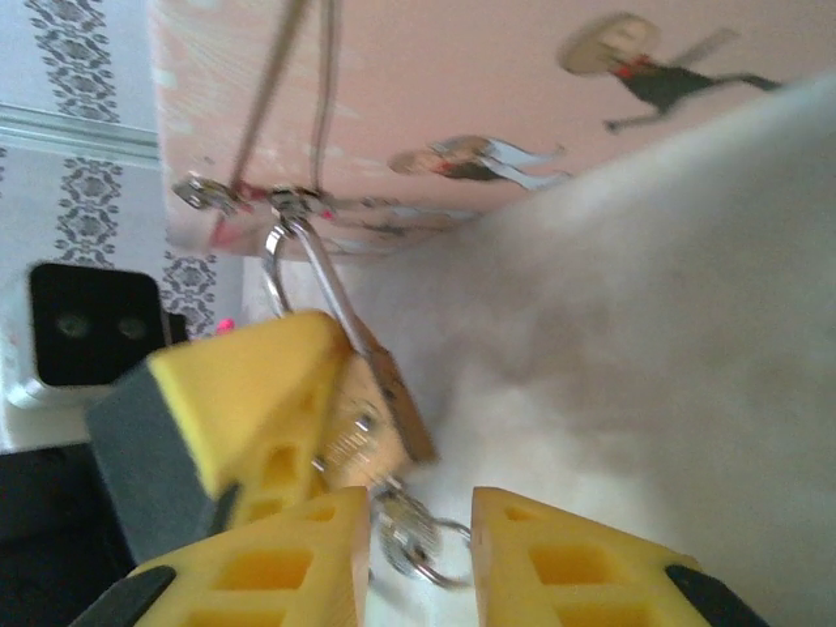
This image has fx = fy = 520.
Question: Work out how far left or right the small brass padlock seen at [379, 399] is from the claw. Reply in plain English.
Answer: Best guess: 0.9 centimetres left.

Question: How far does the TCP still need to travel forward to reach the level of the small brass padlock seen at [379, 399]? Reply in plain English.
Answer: Estimated 2.1 centimetres.

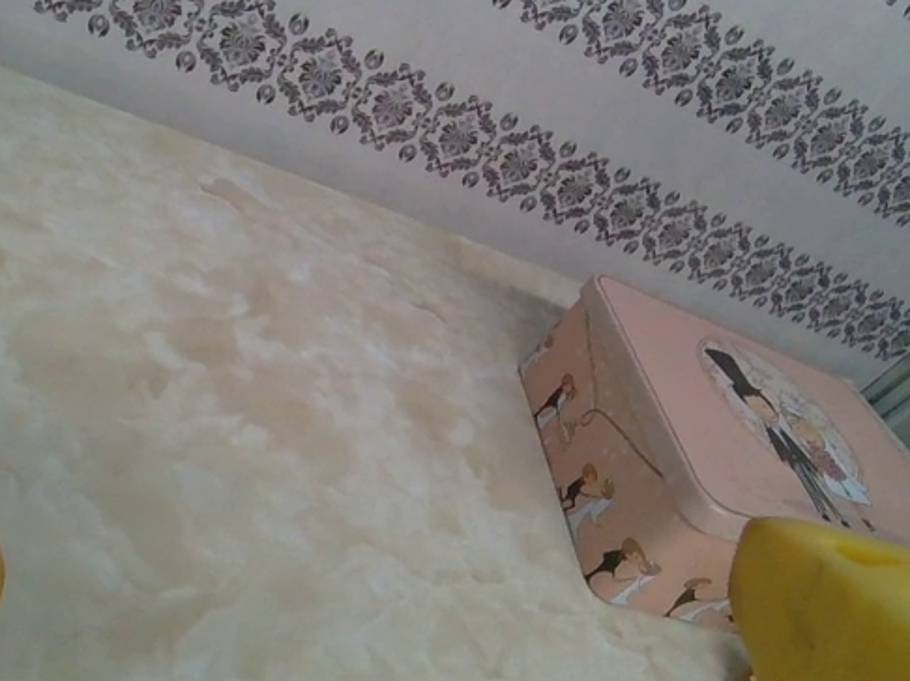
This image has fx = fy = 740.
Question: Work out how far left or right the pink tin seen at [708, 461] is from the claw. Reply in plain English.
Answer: Best guess: 16.6 centimetres right.

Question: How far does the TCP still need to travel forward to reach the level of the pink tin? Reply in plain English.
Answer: Estimated 21.2 centimetres.

